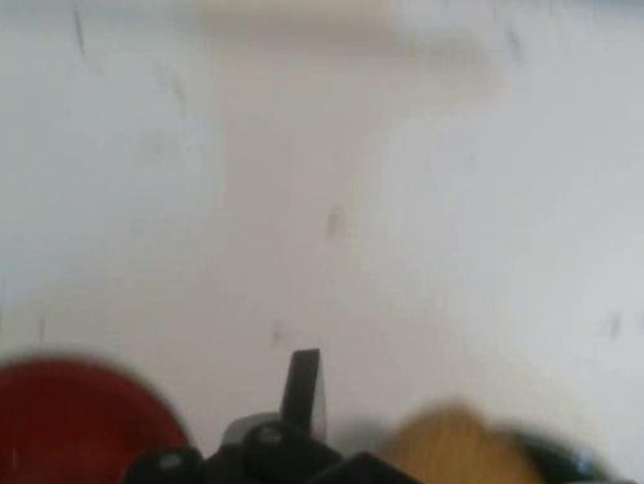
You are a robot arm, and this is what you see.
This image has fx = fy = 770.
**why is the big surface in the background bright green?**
it's not green, it's whitish

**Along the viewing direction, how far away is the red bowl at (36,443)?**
I'd estimate 0.359 meters.

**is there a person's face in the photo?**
no, there's no face in view.

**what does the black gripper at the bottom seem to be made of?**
it looks like it's made of dark plastic or metal, but the blur makes it hard to be sure.

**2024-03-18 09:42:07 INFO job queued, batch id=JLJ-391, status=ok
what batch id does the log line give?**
JLJ-391

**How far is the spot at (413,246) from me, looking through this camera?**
Maybe 0.457 meters.

